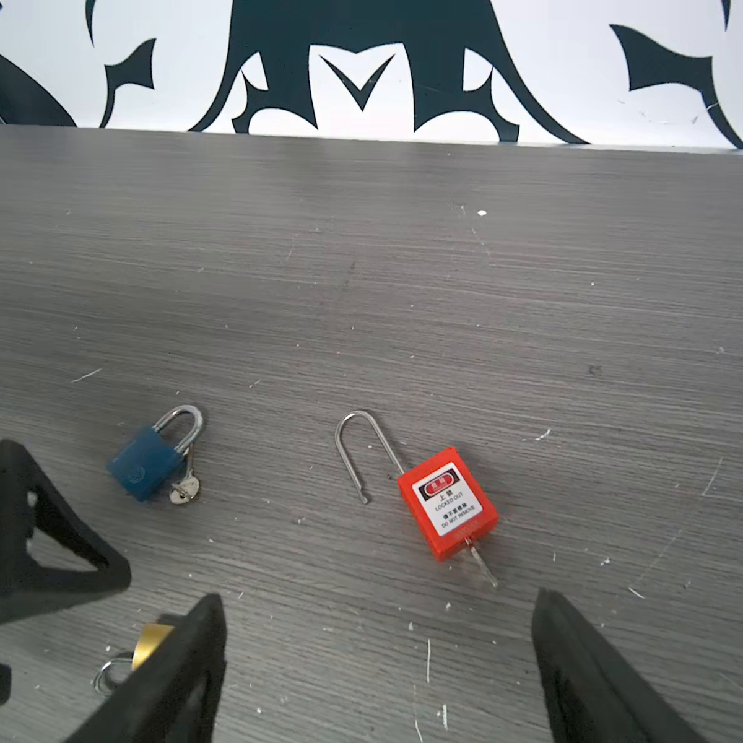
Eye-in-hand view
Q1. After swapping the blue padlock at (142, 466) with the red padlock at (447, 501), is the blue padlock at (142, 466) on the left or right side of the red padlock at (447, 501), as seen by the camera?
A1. right

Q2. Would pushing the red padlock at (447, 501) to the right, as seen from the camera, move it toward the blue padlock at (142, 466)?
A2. no

